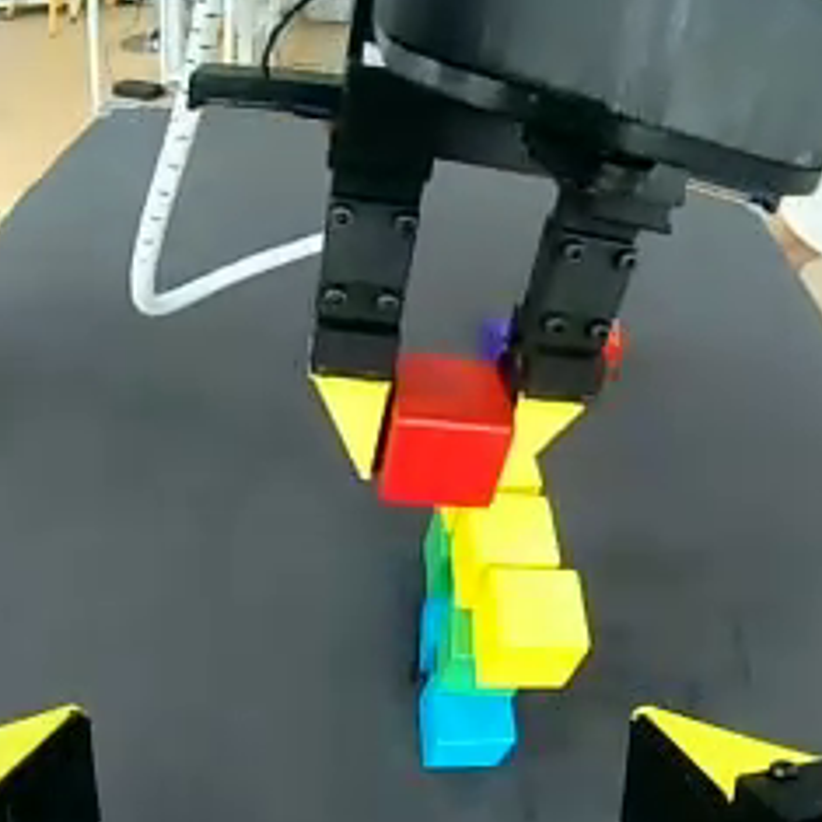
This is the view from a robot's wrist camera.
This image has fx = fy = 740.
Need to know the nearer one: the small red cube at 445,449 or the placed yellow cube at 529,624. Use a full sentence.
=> Of the small red cube at 445,449 and the placed yellow cube at 529,624, the lower depth value goes to the small red cube.
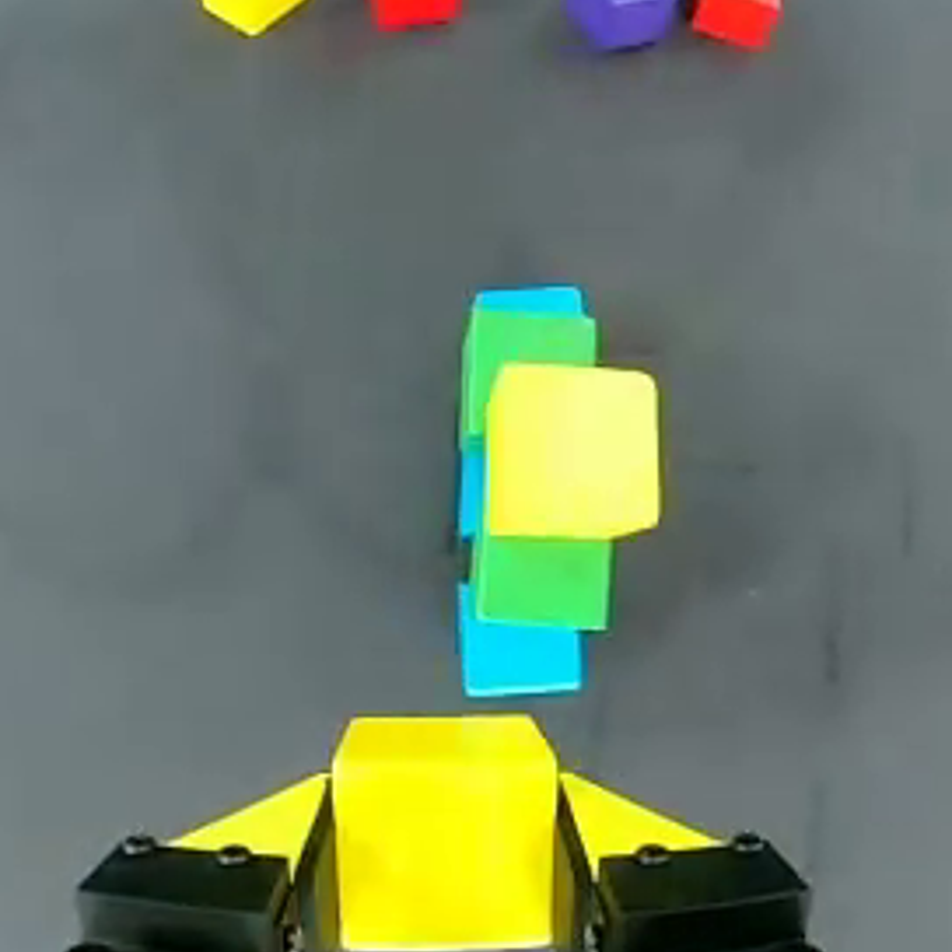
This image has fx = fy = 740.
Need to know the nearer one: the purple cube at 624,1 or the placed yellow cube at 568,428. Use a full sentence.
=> Of the purple cube at 624,1 and the placed yellow cube at 568,428, the lower depth value goes to the placed yellow cube.
